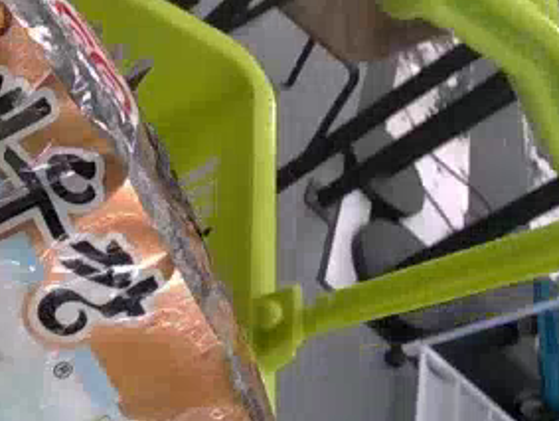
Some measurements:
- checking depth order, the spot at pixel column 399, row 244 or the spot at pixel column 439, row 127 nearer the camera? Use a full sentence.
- Of the spot at pixel column 439, row 127 and the spot at pixel column 399, row 244, the one nearer the lens is the spot at pixel column 439, row 127.
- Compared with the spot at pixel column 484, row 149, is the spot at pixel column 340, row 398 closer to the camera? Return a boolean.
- True
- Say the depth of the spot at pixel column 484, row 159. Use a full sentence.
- The depth at the spot at pixel column 484, row 159 is 9.8 ft.
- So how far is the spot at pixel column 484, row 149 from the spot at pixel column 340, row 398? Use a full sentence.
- A straight line from the spot at pixel column 484, row 149 to the spot at pixel column 340, row 398 would be 4.9 ft long.
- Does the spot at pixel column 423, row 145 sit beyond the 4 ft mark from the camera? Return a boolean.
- True
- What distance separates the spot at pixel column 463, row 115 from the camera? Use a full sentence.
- From the viewpoint of this photo, the spot at pixel column 463, row 115 is 6.3 ft away.
